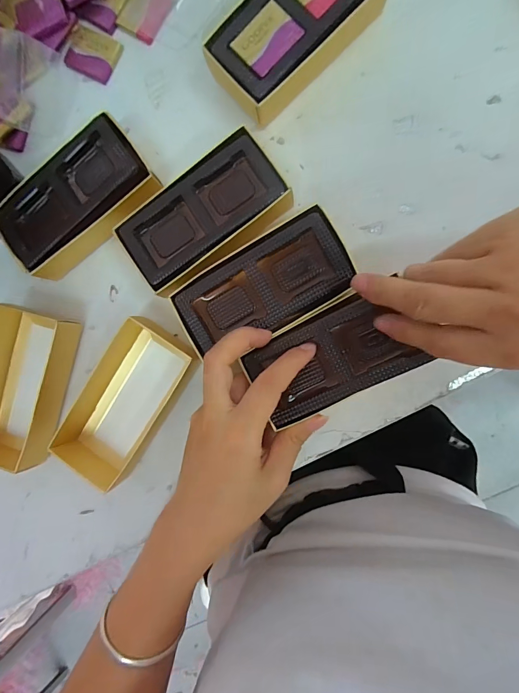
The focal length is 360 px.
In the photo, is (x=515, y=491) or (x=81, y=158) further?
(x=515, y=491)

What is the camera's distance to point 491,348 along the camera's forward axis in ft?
0.515

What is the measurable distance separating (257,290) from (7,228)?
188 mm

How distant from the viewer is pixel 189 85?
0.270 meters

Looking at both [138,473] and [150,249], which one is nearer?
[150,249]

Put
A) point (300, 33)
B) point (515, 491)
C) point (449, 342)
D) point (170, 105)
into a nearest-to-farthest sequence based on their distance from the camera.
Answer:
point (449, 342) → point (300, 33) → point (170, 105) → point (515, 491)

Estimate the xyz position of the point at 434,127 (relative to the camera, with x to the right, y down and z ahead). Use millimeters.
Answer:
(120, -150, 248)

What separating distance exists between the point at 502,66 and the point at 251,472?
1.016 feet

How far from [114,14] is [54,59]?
5.8 centimetres

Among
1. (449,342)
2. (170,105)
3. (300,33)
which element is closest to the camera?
(449,342)

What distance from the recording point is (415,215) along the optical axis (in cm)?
24.8

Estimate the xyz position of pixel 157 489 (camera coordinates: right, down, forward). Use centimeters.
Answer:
(-7.9, 11.0, 27.9)

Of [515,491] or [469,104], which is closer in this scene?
[469,104]

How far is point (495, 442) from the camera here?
2.994 feet

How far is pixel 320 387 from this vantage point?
22.6cm

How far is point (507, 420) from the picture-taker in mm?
907

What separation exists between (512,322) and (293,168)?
18.4 cm

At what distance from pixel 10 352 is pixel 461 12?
40.8 centimetres

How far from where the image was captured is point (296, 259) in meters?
0.234

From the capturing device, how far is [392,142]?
0.252 metres

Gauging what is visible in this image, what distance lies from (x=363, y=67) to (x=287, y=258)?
0.151 metres

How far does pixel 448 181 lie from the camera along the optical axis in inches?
9.62

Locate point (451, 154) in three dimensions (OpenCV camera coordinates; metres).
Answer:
(0.131, -0.130, 0.245)
